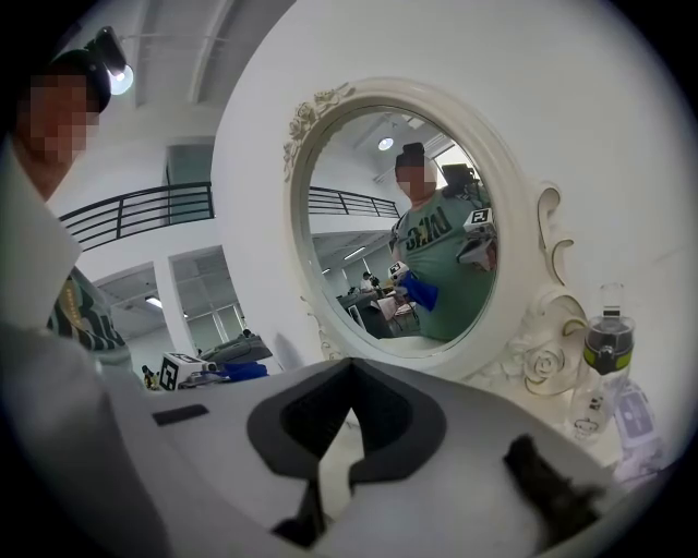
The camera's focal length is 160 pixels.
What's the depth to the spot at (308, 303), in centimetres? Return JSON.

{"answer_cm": 48.1}

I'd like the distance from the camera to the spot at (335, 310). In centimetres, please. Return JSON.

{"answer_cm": 43.9}

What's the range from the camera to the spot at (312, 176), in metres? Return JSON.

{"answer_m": 0.388}

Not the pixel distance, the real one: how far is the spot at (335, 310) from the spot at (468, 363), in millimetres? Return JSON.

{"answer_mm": 325}

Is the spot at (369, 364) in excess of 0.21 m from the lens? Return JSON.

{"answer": false}

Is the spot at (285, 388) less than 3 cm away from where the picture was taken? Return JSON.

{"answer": false}

